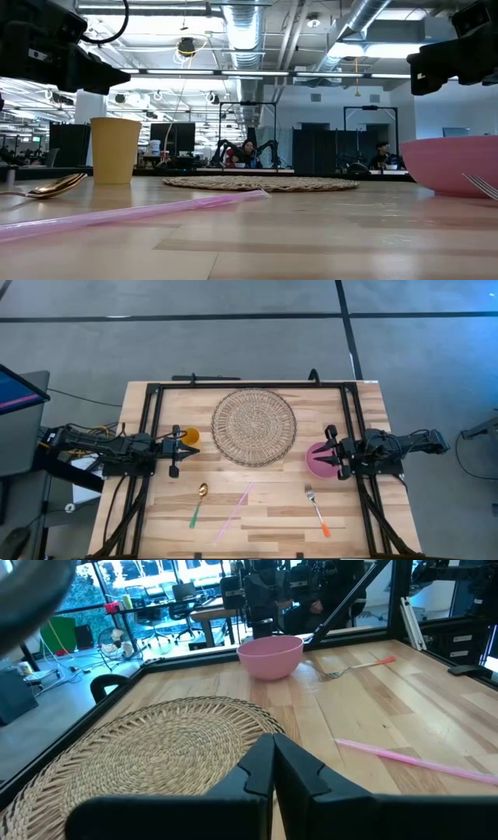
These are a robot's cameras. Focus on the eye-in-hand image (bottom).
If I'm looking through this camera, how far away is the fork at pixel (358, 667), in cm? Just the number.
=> 56.9
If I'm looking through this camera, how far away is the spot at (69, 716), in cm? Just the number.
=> 268.5
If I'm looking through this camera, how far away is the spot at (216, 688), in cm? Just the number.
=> 58.7
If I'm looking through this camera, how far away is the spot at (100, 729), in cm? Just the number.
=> 48.2
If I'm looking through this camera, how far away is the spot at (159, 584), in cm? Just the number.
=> 410.4
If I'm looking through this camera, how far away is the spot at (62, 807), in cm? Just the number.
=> 31.5
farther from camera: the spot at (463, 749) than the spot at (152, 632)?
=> Nope.
